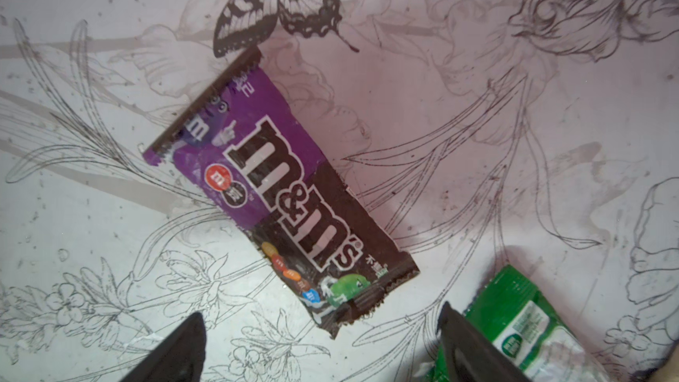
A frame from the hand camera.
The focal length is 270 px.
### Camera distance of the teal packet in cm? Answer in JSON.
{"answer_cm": 12.9}

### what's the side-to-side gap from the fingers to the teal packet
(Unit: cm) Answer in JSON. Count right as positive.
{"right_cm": 9.1}

